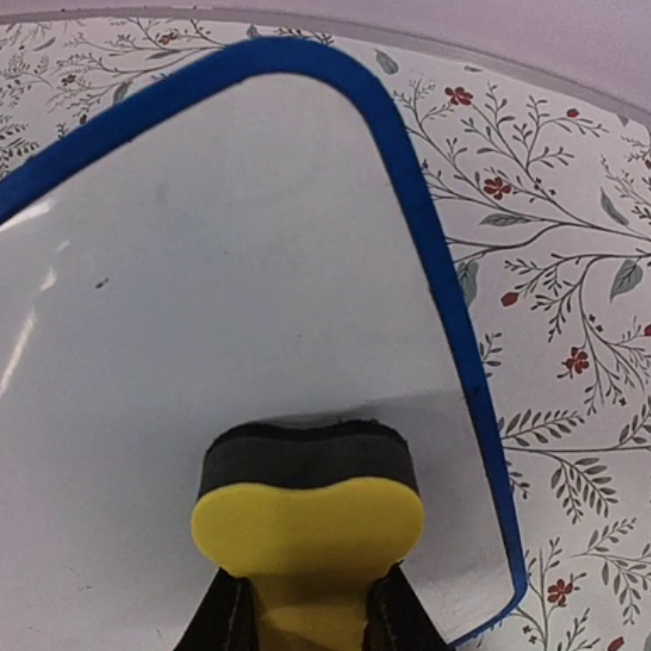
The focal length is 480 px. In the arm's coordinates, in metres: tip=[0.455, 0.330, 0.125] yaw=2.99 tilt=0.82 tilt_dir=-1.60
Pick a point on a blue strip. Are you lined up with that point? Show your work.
Blue strip: pixel (242, 62)
Spot straight below the gripper: (310, 564)
Error right in the picture ≈ 0.001 m
Error up in the picture ≈ 0.070 m
Picture right, in the arm's axes = (cos(yaw), sin(yaw)) = (cos(2.99), sin(2.99)) = (-0.989, 0.151)
Picture up, in the arm's axes = (-sin(yaw), cos(yaw)) = (-0.151, -0.989)
Move = error right × picture right + error up × picture up = 0.001 × (-0.989, 0.151) + 0.070 × (-0.151, -0.989) = (-0.012, -0.069) m
Goal = tip + move = (0.455, 0.330) + (-0.012, -0.069) = (0.443, 0.261) m
Length of the move = √((-0.012)² + (-0.069)²) = 0.070 m
Lined up (within 0.02 m)? 0.070 ≥ 0.02, so no
